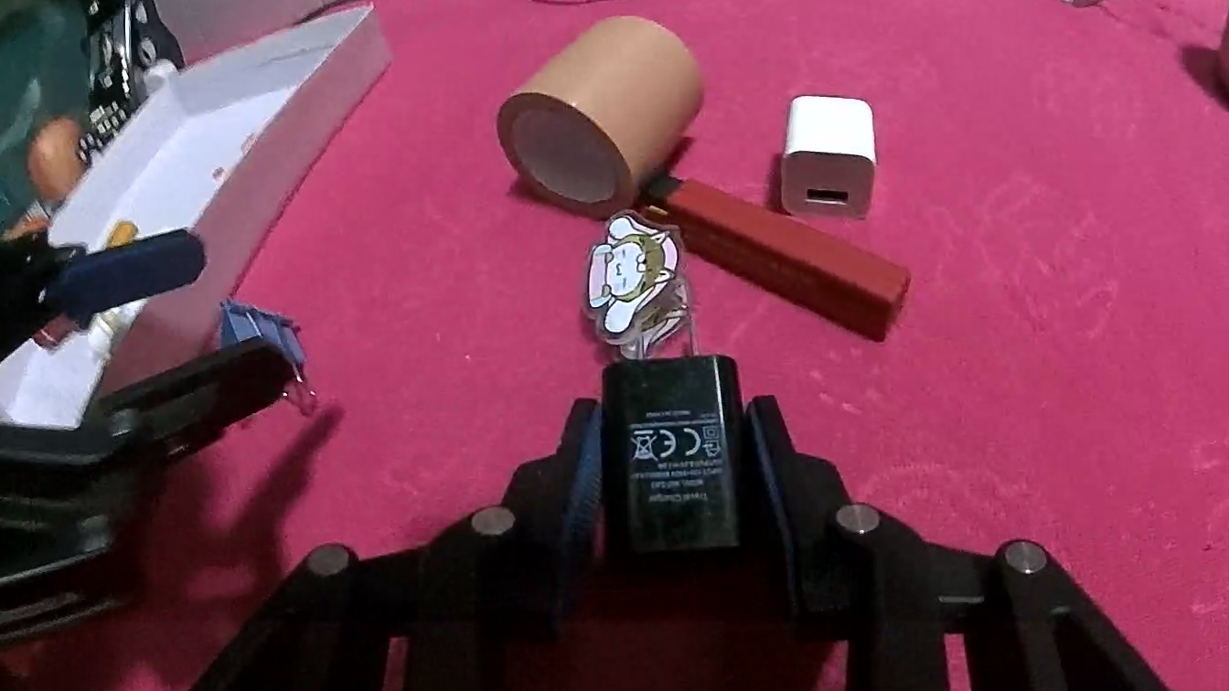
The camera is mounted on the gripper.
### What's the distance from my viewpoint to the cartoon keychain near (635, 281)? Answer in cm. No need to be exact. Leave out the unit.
14

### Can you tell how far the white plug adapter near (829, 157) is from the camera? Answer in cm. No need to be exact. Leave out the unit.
15

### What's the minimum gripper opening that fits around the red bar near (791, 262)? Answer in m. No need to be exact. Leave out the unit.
0.02

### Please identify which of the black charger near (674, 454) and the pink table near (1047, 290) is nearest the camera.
black charger

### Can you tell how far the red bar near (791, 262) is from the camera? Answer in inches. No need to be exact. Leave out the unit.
6

